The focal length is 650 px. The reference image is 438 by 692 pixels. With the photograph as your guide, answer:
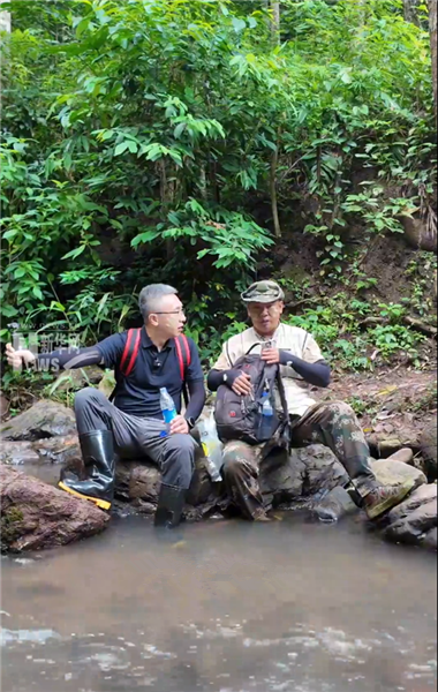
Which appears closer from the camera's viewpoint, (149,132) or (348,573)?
(348,573)

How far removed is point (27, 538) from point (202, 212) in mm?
1171

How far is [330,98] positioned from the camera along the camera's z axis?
238cm

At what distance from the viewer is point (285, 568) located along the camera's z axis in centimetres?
122

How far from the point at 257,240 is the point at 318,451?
41.1 inches

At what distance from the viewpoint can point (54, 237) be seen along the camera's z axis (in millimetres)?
2439

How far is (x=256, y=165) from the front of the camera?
2197 millimetres

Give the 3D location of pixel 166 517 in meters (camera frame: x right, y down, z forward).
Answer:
(-0.17, 0.54, 2.04)

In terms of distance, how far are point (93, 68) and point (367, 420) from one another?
1.60 m

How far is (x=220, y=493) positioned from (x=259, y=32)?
2.61 metres

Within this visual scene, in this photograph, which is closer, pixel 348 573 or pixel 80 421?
pixel 348 573

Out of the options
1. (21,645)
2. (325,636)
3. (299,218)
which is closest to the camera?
(325,636)

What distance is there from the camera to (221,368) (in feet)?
7.35

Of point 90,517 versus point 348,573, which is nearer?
point 348,573

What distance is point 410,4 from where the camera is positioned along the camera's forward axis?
4328 millimetres

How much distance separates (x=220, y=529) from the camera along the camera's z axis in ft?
5.71

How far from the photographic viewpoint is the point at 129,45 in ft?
6.98

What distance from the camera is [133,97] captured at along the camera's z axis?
7.12 ft

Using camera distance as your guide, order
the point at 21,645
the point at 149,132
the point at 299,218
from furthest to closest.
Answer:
the point at 299,218
the point at 149,132
the point at 21,645

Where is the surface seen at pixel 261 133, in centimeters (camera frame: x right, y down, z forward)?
(15, -76, 231)

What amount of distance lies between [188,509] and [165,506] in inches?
3.9

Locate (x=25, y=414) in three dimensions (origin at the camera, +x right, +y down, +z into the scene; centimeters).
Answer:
(-127, 45, 425)

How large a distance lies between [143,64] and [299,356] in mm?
1092
